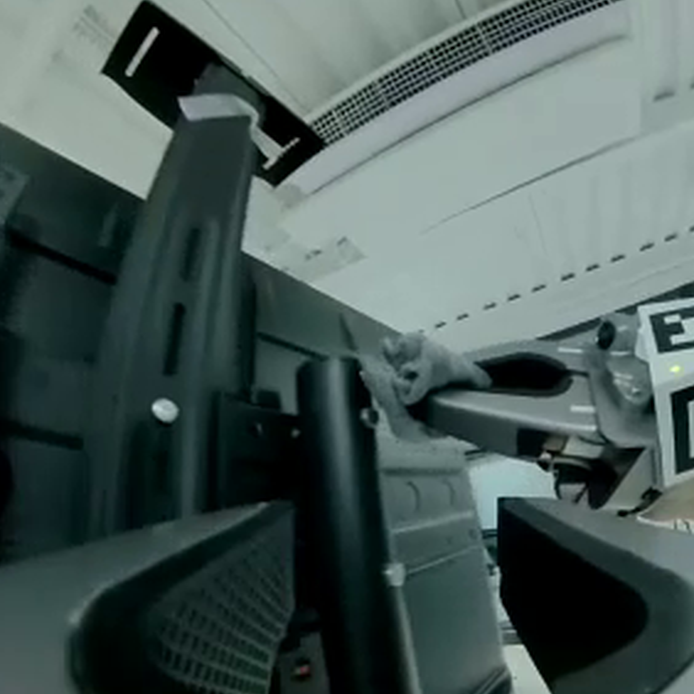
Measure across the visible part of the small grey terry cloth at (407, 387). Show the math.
True size ≈ 5.1 cm
Edges: (383, 409), (451, 349)
Size in pixels = √((451 − 383)² + (409 − 349)²) = 91 px
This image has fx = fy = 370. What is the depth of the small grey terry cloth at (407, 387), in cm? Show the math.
Distance from the camera = focal length × true size / size in pixels = 370 × 5.1 / 91 = 20.7 cm
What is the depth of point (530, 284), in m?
3.16
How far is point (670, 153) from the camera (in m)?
1.90
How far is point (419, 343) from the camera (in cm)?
21.0
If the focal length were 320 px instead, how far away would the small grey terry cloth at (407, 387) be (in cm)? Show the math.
Distance from the camera = focal length × true size / size in pixels = 320 × 5.1 / 91 = 17.9 cm
